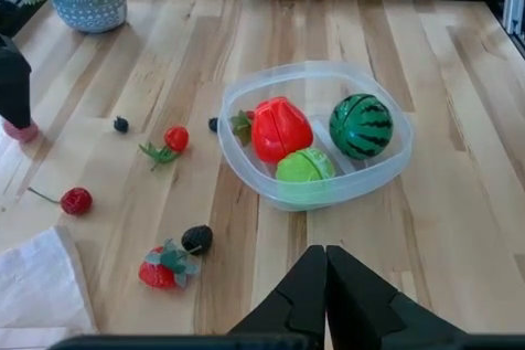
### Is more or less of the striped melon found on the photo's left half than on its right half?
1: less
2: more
1

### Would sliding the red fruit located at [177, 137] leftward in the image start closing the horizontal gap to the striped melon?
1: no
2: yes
1

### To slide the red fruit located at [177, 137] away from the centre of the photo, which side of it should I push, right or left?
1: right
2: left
1

